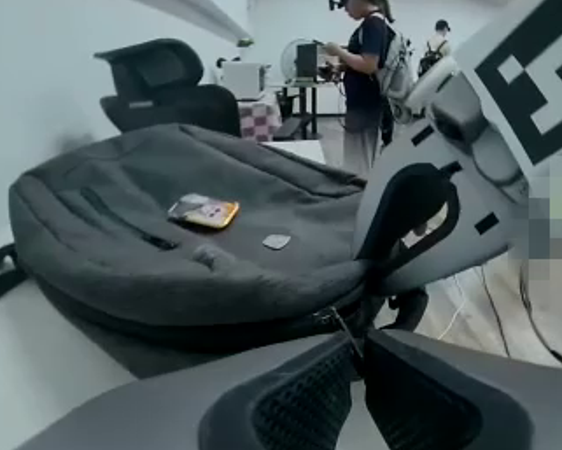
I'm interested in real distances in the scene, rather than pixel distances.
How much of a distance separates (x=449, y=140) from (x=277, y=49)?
4.678m

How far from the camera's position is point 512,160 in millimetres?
84

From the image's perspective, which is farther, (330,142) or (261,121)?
(330,142)

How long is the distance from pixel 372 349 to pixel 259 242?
165 mm

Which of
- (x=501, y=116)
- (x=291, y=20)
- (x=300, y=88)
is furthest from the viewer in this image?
(x=291, y=20)

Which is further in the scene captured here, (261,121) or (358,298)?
(261,121)

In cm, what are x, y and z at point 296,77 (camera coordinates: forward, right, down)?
(299.3, 12.5, -180.1)

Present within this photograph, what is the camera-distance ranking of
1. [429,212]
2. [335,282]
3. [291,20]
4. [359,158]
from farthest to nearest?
[291,20] → [359,158] → [429,212] → [335,282]

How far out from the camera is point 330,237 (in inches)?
9.56

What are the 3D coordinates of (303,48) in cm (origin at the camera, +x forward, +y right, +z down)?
(281.1, 17.9, -212.4)

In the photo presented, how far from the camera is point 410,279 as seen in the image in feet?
0.476

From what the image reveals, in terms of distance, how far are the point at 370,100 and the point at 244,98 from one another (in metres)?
0.881

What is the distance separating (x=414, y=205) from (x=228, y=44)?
352.0cm

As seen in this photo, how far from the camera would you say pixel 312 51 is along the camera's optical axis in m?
2.739

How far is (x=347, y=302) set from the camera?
161 millimetres

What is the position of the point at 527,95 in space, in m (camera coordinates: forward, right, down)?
(0.063, 0.089, -0.048)

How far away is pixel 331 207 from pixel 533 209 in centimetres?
21.3

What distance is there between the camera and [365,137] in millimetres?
1560

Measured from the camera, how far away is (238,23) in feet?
8.826

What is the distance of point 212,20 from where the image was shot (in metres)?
2.186

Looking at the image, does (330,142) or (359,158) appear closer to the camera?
(359,158)

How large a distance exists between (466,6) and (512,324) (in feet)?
18.191

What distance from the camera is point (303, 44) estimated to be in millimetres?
2816
